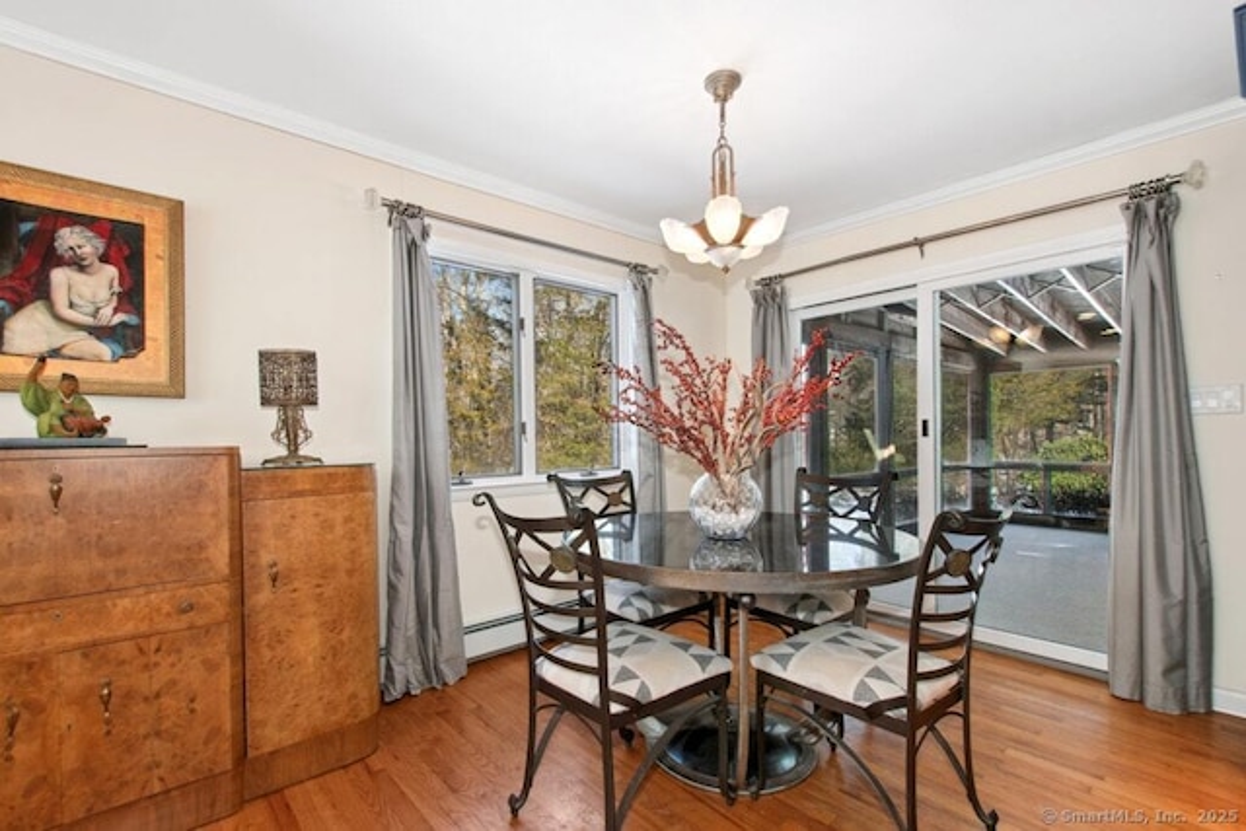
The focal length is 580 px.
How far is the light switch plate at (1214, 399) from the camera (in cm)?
243.9
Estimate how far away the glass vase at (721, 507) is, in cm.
200.4
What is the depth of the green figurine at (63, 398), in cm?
169.8
